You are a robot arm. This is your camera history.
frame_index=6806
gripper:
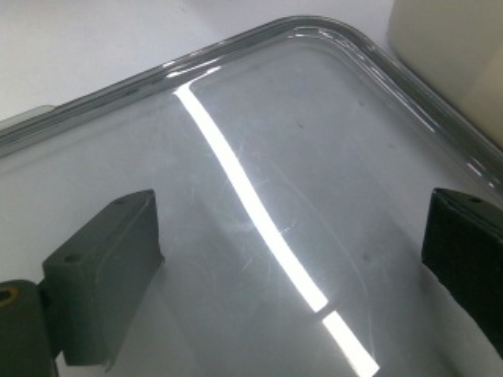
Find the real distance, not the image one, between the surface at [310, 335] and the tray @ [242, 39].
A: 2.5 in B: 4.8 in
B
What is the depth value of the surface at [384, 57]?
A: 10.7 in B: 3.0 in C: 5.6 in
C
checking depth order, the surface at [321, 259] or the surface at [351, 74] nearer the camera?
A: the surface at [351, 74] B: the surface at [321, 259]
B
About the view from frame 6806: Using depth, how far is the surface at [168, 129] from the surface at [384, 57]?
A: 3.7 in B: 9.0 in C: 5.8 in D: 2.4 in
A
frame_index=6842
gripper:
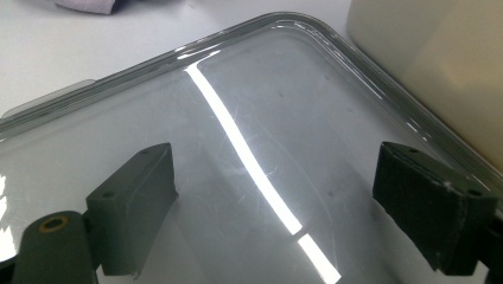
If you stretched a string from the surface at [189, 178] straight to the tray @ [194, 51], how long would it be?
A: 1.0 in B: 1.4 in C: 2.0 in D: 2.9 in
D
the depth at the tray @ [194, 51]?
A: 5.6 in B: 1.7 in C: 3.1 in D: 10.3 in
A
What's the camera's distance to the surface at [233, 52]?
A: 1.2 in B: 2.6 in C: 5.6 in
C
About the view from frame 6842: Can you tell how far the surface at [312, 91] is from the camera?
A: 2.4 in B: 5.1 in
B
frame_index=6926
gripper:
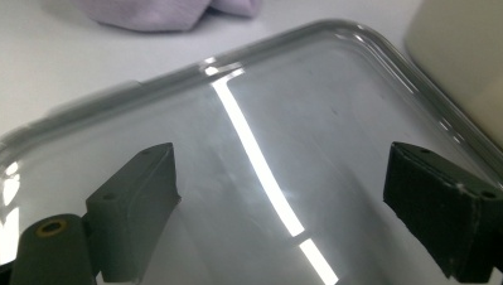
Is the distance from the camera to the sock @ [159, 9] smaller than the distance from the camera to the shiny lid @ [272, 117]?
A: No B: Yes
A
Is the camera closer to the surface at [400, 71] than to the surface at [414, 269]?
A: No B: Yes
A
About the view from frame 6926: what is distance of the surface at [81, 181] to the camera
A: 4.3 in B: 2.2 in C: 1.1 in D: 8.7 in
A
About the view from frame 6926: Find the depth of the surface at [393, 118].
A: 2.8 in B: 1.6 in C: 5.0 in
C
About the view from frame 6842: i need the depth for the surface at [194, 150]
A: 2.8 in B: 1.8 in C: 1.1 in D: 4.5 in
D
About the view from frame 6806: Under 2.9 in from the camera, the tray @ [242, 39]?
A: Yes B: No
B
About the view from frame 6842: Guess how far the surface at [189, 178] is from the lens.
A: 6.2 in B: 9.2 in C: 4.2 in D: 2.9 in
C
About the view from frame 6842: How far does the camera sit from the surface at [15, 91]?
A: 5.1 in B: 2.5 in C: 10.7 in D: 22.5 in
A
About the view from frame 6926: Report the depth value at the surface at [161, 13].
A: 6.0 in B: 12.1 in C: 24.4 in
A
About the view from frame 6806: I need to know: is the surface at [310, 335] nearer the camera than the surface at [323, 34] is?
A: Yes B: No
A
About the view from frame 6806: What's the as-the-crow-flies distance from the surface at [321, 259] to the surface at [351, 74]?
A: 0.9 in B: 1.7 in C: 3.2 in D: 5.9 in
C
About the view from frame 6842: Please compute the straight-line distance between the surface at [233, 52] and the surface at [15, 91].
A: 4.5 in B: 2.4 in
A
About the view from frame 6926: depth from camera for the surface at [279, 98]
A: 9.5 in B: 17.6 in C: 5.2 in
C
